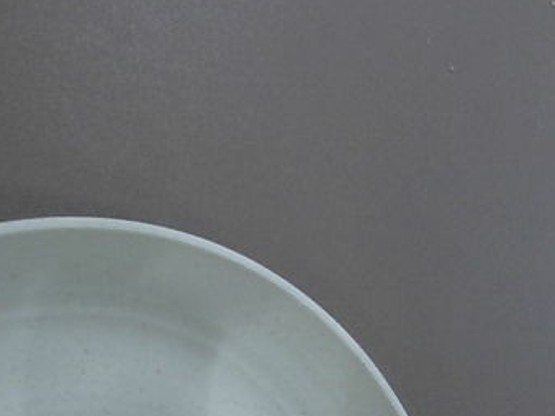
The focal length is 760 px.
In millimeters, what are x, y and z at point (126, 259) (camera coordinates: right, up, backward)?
(-37, -13, -184)

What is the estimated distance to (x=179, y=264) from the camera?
0.190 meters

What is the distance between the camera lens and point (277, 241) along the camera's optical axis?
237 millimetres

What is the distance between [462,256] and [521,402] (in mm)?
57

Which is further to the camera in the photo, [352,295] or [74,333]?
[352,295]

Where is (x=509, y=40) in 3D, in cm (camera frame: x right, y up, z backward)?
(10.0, 7.2, -33.6)

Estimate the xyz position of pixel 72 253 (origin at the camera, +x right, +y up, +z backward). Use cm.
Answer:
(-4.8, -1.1, -17.7)

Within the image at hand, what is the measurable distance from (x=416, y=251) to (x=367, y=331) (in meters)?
0.039

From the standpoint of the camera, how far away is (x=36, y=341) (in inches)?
7.11

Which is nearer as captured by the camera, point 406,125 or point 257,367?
point 257,367

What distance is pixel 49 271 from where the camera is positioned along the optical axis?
0.176 meters

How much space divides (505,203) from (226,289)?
0.492 ft

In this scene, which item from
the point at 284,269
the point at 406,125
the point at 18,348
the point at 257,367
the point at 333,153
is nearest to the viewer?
the point at 18,348

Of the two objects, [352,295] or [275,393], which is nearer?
[275,393]

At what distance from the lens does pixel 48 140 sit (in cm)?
20.4

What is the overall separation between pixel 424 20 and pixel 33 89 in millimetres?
165

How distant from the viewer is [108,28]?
0.225m

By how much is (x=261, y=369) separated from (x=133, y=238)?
0.054m

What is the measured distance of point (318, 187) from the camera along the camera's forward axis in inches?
9.96

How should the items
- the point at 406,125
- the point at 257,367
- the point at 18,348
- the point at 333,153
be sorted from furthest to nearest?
1. the point at 406,125
2. the point at 333,153
3. the point at 257,367
4. the point at 18,348

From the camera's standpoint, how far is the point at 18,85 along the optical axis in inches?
8.03

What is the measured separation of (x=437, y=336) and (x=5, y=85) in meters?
0.162

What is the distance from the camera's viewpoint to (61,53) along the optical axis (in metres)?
0.214
